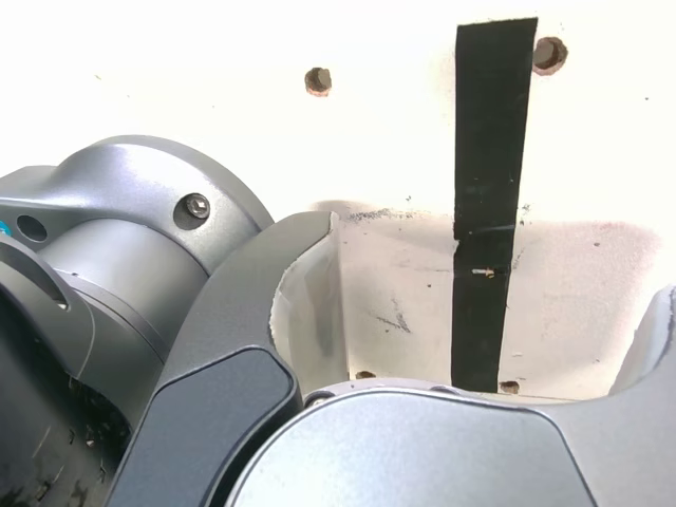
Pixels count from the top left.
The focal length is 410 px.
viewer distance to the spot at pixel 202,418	6cm.
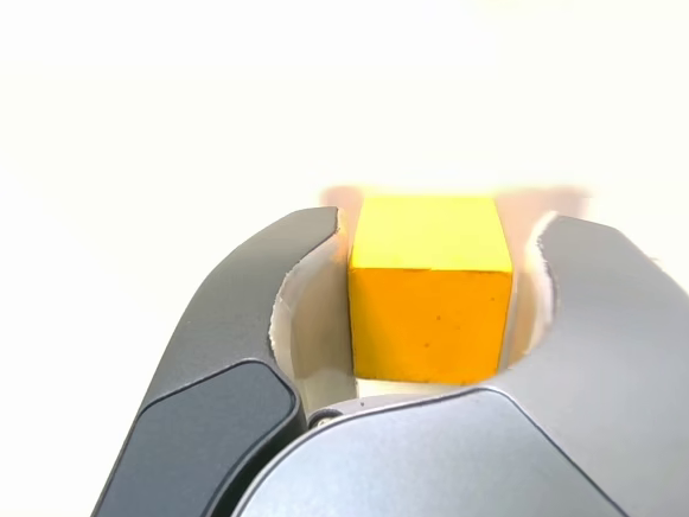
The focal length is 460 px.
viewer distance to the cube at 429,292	11cm.
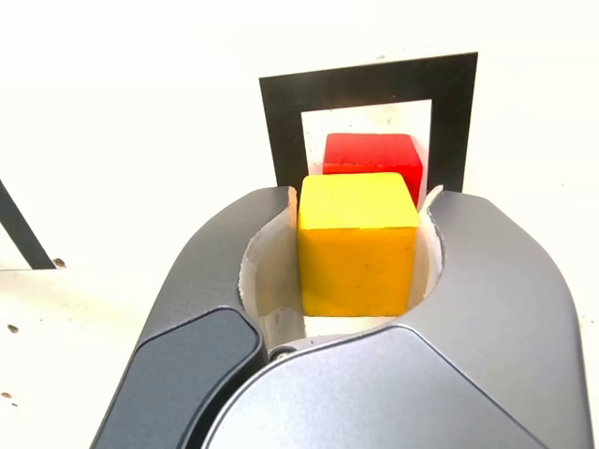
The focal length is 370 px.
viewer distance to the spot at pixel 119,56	17cm.
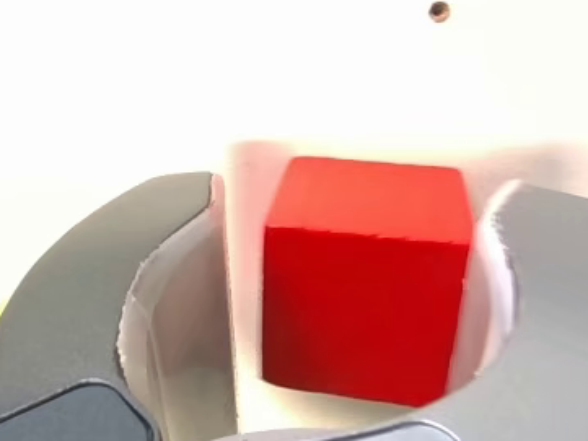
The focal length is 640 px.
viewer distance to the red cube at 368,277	12cm.
